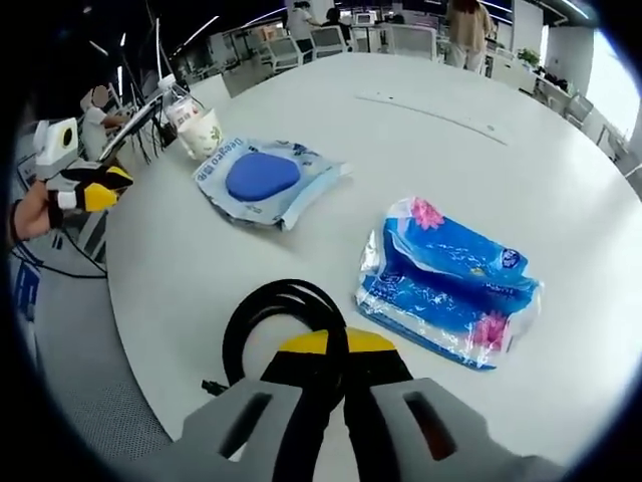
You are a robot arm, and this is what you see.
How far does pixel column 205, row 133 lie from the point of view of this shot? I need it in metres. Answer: 0.250 metres
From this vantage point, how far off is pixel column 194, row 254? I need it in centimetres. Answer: 20.0 centimetres
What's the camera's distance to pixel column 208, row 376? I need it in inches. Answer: 5.0 inches
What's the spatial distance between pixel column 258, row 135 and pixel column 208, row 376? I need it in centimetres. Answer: 35.2 centimetres
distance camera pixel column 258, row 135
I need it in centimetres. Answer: 32.3 centimetres
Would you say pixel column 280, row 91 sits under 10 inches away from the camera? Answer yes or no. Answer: no
